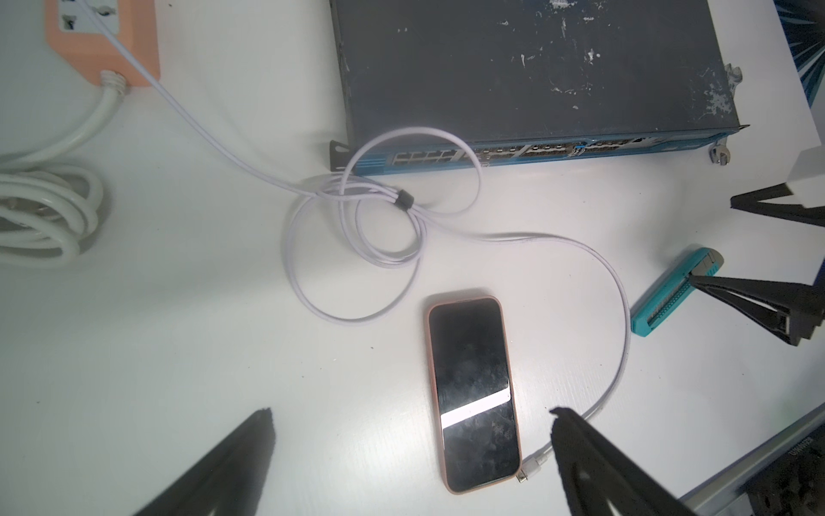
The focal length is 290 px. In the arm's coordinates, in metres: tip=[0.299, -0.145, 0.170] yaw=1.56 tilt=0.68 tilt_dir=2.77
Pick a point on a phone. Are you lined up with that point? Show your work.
Phone: at (477, 423)
Where the gripper would land, going straight down: (361, 351)
Error right in the picture ≈ 0.100 m
Error up in the picture ≈ -0.060 m
Picture right, in the arm's axes = (cos(yaw), sin(yaw)) = (cos(1.56), sin(1.56)) = (0.011, 1.000)
Picture up, in the arm's axes = (-sin(yaw), cos(yaw)) = (-1.000, 0.011)
Move = error right * picture right + error up * picture up = 0.100 * (0.011, 1.000) + (-0.060) * (-1.000, 0.011) = (0.061, 0.099) m
Goal = tip + move = (0.299, -0.145) + (0.061, 0.099) = (0.360, -0.046) m
Length of the move = sqrt(0.061^2 + 0.099^2) = 0.116 m
Lined up (within 0.02 m)? 0.116 >= 0.02, so no
